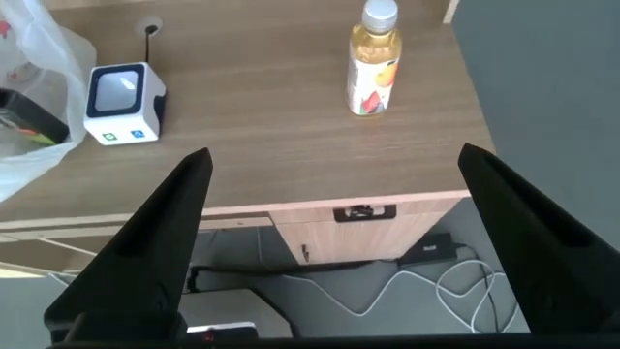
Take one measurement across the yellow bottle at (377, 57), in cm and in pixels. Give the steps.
Physical size ≈ 6.5 cm
Edge pixels: (350, 56), (399, 59)
Size in the image = sqrt((399 - 350)^2 + (59 - 56)^2) = 49 px
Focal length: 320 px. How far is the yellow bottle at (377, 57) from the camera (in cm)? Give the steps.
Distance from the camera = focal length * physical size / size in the image = 320 * 6.5 / 49 = 42.4 cm
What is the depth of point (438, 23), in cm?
59.5
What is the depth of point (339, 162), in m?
0.474
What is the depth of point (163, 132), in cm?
51.4
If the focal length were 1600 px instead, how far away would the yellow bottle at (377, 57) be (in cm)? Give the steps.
Distance from the camera = focal length * physical size / size in the image = 1600 * 6.5 / 49 = 212.2 cm
